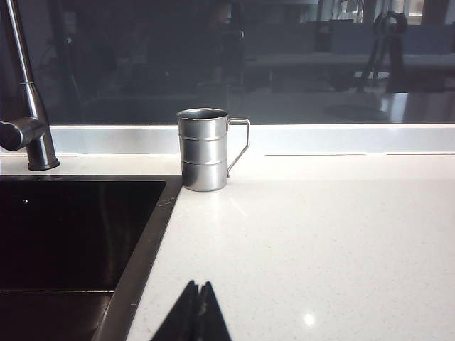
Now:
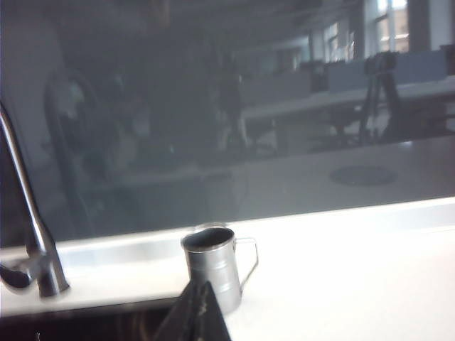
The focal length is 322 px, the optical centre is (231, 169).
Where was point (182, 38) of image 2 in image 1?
out of view
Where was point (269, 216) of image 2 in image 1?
[262, 123]
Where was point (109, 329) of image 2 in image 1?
[96, 195]
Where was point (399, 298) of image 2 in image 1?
[375, 192]
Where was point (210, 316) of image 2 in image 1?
on the gripper
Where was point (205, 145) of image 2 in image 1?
[208, 38]
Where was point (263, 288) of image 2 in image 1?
[248, 177]
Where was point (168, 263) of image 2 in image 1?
[158, 156]
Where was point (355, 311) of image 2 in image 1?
[333, 196]
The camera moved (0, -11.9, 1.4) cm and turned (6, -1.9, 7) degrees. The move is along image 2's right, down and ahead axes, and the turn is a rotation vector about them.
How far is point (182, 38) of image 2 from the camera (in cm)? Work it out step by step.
Match in image 1: out of view, so can't triangulate
Estimated depth ≈ 52.5 cm
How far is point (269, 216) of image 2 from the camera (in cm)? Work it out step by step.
Match in image 1: (262, 123)
Lens distortion: small
Without the rotation = (262, 123) rotated by (-6, 1.9, -7) degrees = (269, 153)
Disparity in y = 153 − 216 = -63 px
Pixels from centre = 153 − 169 = -16 px
Depth = (focal length × move down − pixels from centre × move ahead) ÷ disparity = (322 × (-11.9) − (-16) × 1.4) ÷ (-63) = (-3831.8 − (-22.4)) ÷ (-63) = -3809.4 ÷ (-63) = 60.5 cm
